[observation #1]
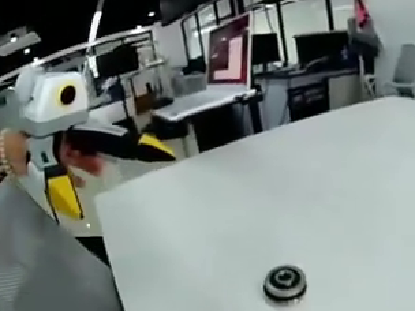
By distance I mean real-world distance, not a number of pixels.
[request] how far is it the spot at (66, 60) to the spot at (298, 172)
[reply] Approximately 577.1 centimetres
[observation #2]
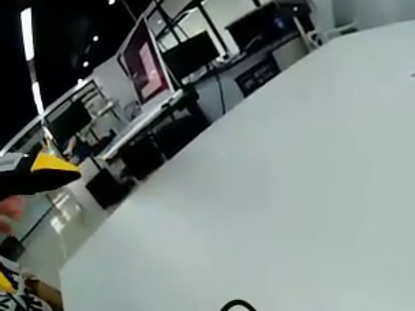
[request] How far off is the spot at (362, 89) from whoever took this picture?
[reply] Approximately 41.7 centimetres
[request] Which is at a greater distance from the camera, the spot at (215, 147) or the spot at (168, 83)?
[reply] The spot at (168, 83)
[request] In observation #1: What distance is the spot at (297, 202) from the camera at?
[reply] Approximately 42.3 centimetres
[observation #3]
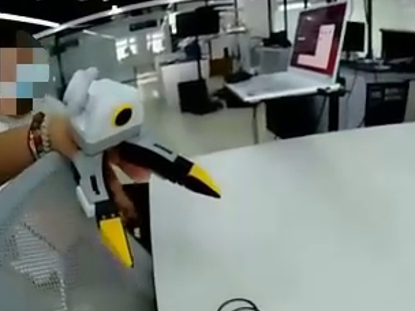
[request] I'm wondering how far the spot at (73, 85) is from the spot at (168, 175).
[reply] Approximately 15.3 centimetres
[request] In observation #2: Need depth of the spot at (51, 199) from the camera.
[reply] Approximately 458.9 centimetres
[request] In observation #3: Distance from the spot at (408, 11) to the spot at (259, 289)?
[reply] Approximately 389.7 centimetres
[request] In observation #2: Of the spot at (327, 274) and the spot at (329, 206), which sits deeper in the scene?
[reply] The spot at (329, 206)
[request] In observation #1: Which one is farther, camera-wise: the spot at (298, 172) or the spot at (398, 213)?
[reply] The spot at (298, 172)
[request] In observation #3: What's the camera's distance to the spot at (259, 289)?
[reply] Approximately 28.8 centimetres
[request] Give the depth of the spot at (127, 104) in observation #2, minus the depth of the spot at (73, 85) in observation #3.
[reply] 505.9 centimetres
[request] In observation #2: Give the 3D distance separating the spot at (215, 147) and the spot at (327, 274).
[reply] Approximately 40.5 centimetres
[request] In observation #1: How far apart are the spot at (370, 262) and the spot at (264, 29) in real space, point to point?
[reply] Approximately 448.3 centimetres
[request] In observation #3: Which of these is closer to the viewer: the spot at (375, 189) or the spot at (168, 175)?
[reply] The spot at (168, 175)
